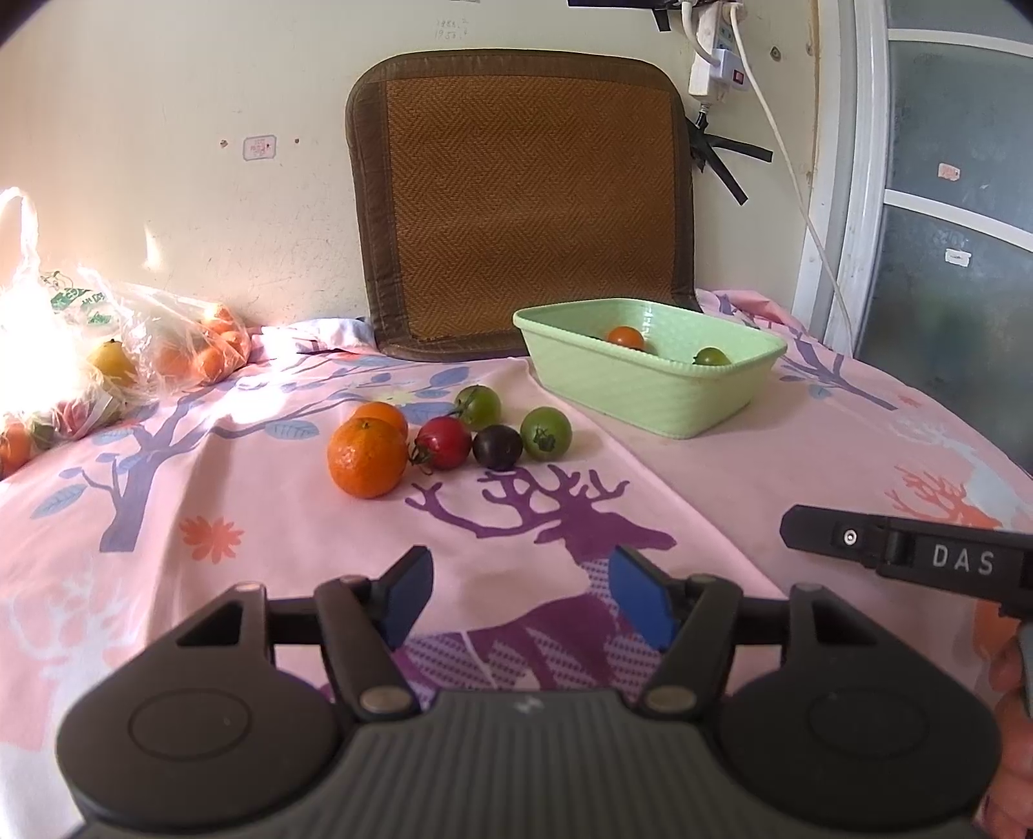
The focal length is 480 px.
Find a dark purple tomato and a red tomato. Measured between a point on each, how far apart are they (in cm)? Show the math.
Dark purple tomato: pixel (498, 447), depth ≈ 23.9 cm
Red tomato: pixel (444, 443), depth ≈ 23.7 cm
Gap in the image plane ≈ 2.7 cm
Depth gap = 23.9 - 23.7 = 0.2 cm
Distance = √(gap in the image plane² + depth gap²) = √(2.7² + 0.2²) = 2.7 cm
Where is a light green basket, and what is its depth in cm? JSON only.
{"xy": [653, 388], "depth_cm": 27.0}
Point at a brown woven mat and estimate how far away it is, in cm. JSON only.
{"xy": [523, 201], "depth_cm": 44.9}
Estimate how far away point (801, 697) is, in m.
0.05
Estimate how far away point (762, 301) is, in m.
0.58
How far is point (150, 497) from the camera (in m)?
0.20
